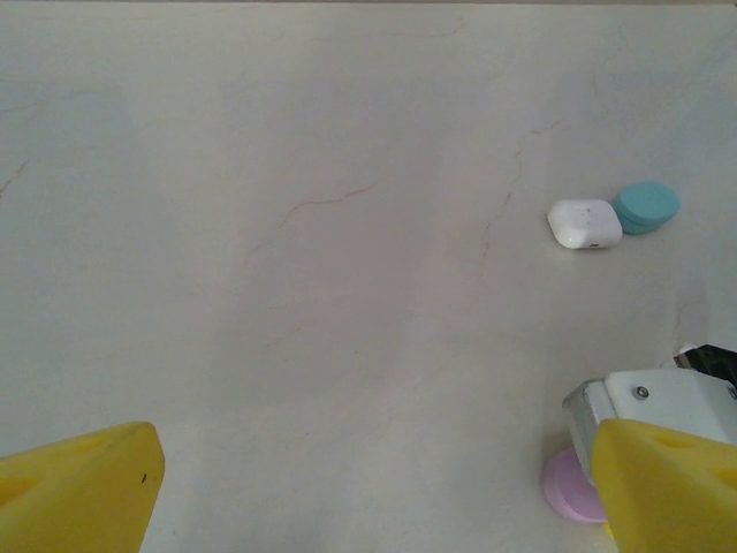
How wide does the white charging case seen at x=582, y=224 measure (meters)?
approximately 0.058 meters
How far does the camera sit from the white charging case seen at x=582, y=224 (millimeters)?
approximately 367 millimeters
